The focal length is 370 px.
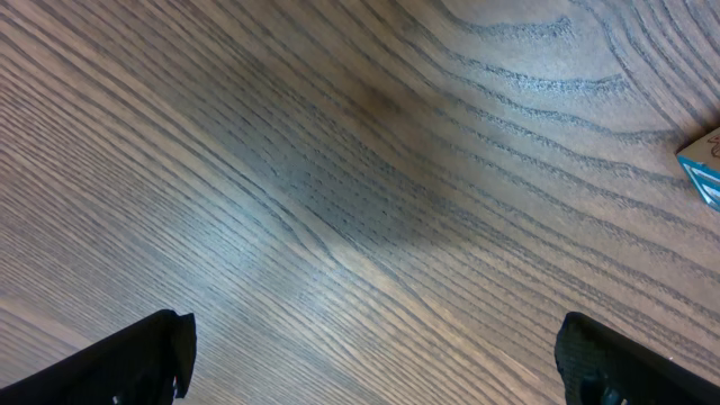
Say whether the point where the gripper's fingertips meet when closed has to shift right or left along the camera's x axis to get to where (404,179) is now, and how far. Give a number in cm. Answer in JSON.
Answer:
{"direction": "right", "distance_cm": 1.9}

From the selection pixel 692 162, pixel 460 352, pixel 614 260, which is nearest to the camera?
pixel 692 162

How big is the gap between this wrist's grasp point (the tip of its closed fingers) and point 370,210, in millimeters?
74

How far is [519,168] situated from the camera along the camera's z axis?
0.148 meters

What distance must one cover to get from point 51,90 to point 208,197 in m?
0.079

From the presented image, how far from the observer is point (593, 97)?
0.441 feet

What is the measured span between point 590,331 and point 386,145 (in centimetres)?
9.6

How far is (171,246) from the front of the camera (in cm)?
18.2

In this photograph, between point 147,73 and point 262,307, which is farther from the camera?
point 262,307

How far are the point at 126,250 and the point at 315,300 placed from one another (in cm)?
10.1

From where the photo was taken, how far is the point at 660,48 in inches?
4.96

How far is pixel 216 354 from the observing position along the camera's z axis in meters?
0.211

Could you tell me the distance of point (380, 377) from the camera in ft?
0.674

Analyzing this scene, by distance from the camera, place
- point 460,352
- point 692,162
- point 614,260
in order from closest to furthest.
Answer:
1. point 692,162
2. point 614,260
3. point 460,352

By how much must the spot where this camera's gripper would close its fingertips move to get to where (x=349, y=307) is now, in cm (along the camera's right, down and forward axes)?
(-0.5, 2.0, 9.1)

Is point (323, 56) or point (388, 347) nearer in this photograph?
point (323, 56)

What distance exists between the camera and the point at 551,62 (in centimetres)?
13.1

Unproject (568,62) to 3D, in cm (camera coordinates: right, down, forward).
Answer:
(7.5, -5.1, 13.0)

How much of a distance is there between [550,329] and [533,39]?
13.5 cm

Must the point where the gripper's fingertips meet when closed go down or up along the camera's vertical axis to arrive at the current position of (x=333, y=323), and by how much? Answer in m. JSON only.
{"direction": "down", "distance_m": 0.030}

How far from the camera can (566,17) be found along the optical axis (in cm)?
12.5

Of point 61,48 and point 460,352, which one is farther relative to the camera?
point 460,352

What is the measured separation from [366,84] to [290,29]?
0.113 ft

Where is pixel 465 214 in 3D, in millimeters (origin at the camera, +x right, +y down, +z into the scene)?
(45, 5, 159)

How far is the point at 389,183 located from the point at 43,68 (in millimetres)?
153

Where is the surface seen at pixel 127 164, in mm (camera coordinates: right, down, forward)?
(-107, -18, 166)

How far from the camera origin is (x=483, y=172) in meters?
0.151
